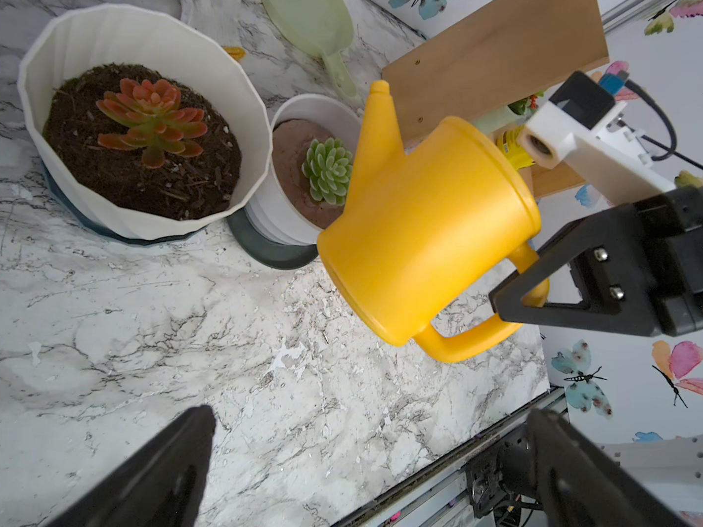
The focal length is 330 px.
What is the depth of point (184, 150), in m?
0.23
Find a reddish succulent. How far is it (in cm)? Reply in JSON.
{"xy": [150, 118], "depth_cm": 22.0}
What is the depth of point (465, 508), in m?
0.49
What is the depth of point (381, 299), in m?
0.19
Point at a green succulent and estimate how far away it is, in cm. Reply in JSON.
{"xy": [326, 170], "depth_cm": 31.1}
